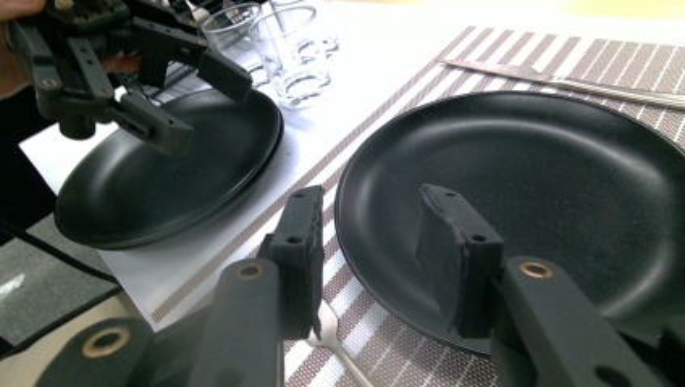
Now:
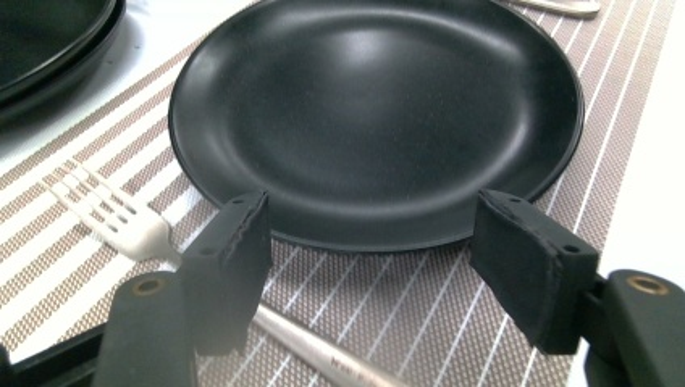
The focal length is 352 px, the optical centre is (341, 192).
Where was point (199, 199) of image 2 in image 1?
[360, 291]
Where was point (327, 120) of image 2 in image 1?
hidden
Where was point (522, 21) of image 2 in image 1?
[645, 132]
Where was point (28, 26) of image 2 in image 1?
[215, 145]
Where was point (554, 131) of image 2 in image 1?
out of view
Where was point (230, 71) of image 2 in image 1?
[373, 181]
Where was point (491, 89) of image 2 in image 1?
[620, 197]
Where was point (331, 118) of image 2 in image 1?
hidden
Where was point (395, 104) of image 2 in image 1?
[523, 210]
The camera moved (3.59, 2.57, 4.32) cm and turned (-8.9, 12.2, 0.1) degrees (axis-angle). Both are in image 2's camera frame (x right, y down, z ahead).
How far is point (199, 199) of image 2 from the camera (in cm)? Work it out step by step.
In image 1: (360, 291)
Lens distortion: small
With the camera's turn undone = (360, 291) rotated by (8.9, -12.2, -0.1) degrees = (285, 235)
Shift in x = 285 - 199 = 86 px
Pixels from centre = 285 - 341 = -56 px
Depth = (focal length * move right - pixels from centre * move ahead) / shift = (352 * 3.59 - (-56) * 4.32) / 86 = (1263.68 - (-241.92)) / 86 = 1505.6 / 86 = 17.5 cm
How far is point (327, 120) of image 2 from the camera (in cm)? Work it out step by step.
In image 1: hidden, so can't triangulate
Estimated depth ≈ 19.7 cm
